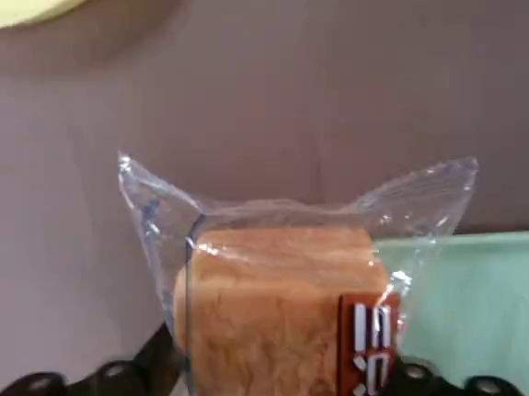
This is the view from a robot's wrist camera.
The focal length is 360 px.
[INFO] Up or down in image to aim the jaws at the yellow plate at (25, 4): up
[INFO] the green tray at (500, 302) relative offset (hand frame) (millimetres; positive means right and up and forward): [+104, +6, +13]
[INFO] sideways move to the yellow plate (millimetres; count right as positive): -107
